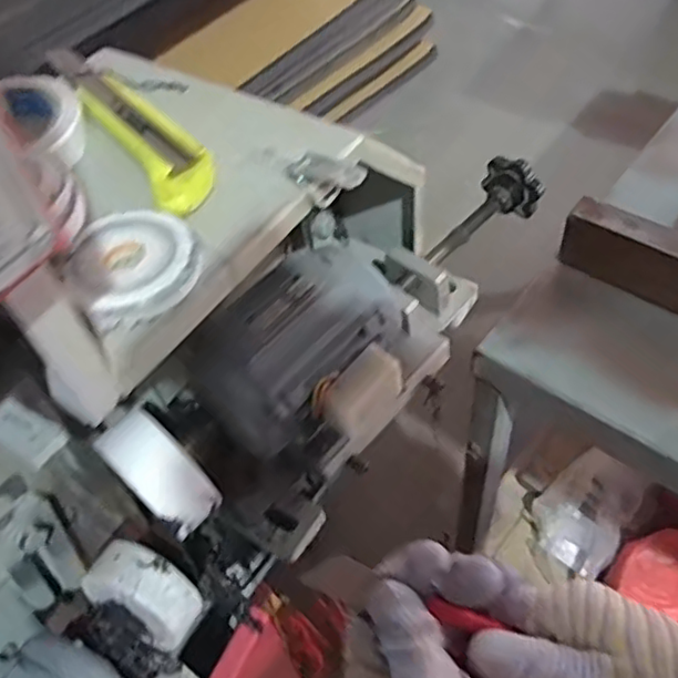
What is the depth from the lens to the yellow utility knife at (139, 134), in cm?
42.0
